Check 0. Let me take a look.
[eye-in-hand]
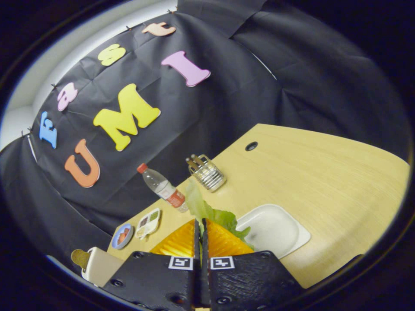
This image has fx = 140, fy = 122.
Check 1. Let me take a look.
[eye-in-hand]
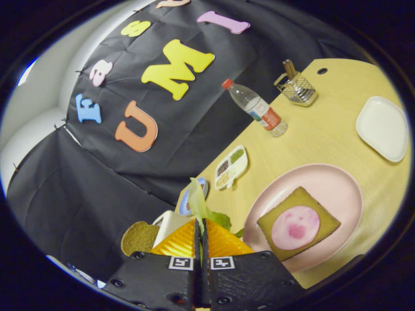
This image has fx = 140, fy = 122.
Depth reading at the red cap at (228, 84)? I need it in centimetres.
32.5
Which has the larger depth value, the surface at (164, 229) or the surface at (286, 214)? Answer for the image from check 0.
surface at (164, 229)
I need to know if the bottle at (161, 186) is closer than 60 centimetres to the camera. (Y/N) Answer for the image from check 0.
Y
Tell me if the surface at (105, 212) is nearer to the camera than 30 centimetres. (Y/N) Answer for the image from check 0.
N
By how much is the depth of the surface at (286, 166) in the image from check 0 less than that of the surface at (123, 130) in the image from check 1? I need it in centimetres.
46.2
